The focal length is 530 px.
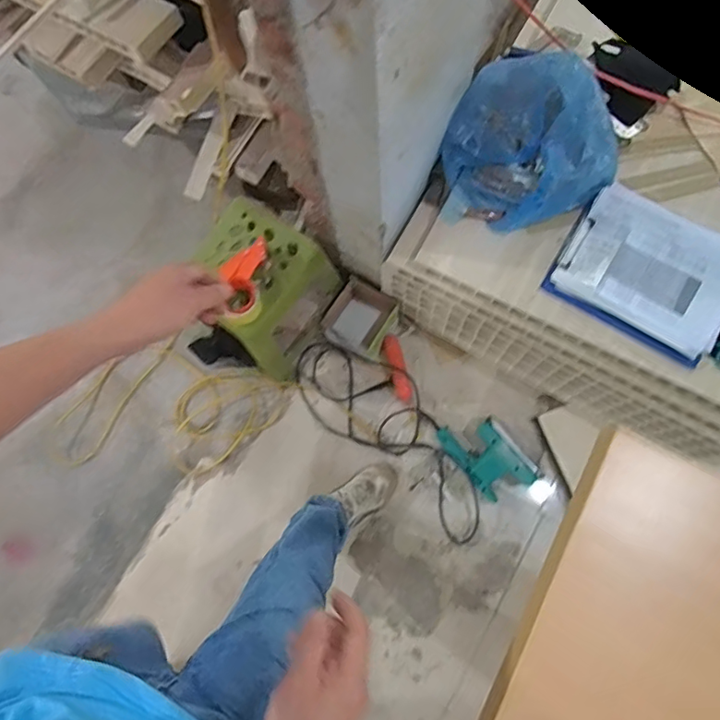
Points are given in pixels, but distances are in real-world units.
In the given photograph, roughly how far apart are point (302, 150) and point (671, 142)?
758 millimetres

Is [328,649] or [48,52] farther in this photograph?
[48,52]

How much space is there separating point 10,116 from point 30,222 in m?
0.378

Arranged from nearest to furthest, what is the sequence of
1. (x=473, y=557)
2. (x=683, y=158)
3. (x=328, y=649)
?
(x=328, y=649) < (x=683, y=158) < (x=473, y=557)

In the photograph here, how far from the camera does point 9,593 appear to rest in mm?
1260

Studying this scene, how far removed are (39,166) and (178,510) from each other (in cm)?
109.6

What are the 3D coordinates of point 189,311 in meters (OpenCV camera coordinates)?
(-0.167, -0.048, 0.520)

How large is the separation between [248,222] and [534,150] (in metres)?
0.601

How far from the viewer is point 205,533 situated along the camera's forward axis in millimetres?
1294

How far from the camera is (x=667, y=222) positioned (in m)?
1.017

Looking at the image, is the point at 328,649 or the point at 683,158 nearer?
the point at 328,649

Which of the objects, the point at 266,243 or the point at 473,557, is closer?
the point at 266,243

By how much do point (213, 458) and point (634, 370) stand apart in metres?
0.976

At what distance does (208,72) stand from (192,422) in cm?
80.6

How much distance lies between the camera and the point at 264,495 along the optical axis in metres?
1.314

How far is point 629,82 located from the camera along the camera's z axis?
1.082m

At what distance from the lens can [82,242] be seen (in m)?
1.539

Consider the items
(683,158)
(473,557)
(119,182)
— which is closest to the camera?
(683,158)

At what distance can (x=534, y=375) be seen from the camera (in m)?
1.206

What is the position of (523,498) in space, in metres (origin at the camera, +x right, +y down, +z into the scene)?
(0.389, 0.330, 1.256)

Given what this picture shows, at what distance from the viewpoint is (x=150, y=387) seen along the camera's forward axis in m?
1.373

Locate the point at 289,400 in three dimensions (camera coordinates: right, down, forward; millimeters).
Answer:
(-181, 103, 1356)

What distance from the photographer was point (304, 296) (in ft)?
4.690
